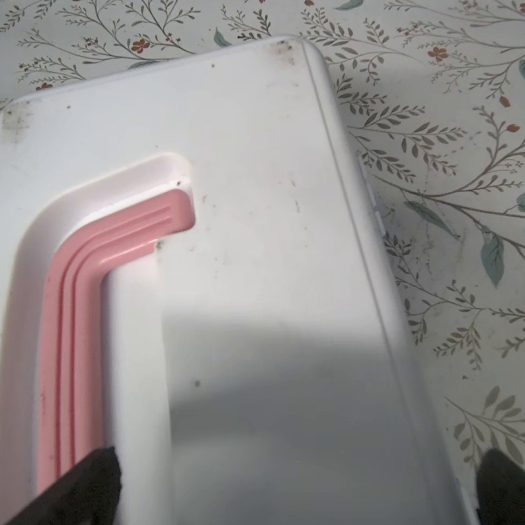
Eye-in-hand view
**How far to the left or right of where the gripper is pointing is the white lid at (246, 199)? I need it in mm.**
16 mm left.

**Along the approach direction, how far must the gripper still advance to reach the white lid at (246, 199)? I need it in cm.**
Roughly 5.8 cm.

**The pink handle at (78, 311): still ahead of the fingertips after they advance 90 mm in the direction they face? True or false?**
False.

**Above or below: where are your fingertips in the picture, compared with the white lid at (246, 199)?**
The fingertips appear below the white lid at (246, 199) in the picture.

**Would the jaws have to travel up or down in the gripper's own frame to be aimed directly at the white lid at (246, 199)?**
Move the gripper up.

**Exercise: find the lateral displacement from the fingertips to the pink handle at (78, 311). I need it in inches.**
2.8 in left or so.

